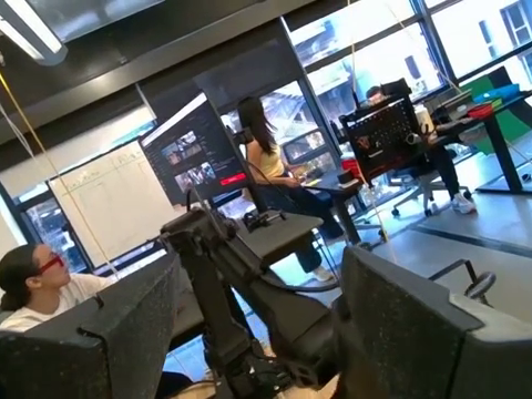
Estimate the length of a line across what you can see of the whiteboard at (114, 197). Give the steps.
Physical size: about 84.3 cm
Edges: (93, 160), (141, 244)
Apparent size = sqrt((141 - 93)^2 + (244 - 160)^2) = 97 px
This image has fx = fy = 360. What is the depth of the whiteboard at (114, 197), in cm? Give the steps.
Depth = focal length * physical size / apparent size = 360 * 84.3 / 97 = 312.9 cm
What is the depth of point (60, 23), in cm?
296.1
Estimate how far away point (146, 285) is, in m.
0.078
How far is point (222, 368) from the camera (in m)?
0.668
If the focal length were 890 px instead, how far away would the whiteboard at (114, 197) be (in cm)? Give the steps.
Depth = focal length * physical size / apparent size = 890 * 84.3 / 97 = 773.5 cm
